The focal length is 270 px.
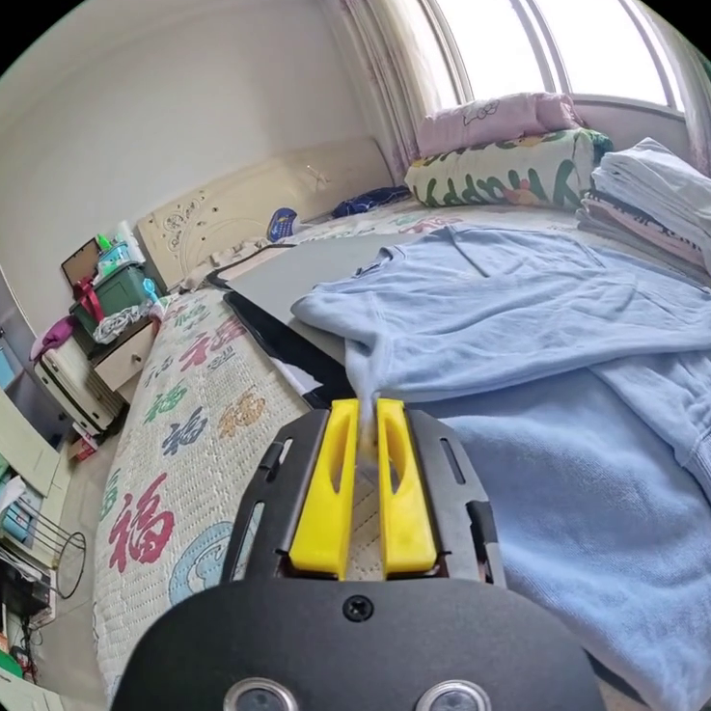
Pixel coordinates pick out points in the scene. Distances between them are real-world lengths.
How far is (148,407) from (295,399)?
1.323 ft

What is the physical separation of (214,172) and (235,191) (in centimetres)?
25.4

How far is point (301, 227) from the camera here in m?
1.969

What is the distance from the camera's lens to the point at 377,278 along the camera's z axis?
483mm

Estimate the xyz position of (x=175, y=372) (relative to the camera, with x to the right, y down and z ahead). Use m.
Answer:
(-0.417, 0.027, 0.548)

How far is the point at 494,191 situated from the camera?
98.3 centimetres

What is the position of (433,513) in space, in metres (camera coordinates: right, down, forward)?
(0.022, 0.044, 0.065)

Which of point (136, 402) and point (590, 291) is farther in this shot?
point (136, 402)

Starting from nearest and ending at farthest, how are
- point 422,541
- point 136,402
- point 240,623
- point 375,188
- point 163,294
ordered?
point 240,623 < point 422,541 < point 136,402 < point 163,294 < point 375,188

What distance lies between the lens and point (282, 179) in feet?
6.421

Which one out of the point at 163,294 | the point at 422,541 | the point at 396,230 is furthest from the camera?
the point at 163,294

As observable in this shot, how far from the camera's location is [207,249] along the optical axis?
181.1 cm

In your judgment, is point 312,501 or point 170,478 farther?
point 170,478

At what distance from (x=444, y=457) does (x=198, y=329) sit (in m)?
0.866

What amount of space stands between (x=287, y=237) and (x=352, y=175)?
40.24 inches

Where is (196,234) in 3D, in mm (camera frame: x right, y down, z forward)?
(-1186, -938, 1756)

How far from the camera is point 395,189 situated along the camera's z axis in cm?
202.6

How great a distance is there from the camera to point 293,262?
0.952 m

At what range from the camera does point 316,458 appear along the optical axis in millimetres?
87

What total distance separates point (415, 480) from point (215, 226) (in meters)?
2.284

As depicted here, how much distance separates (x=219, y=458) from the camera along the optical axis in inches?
10.48

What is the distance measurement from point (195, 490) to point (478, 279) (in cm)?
46.8

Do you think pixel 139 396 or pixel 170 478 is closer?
pixel 170 478
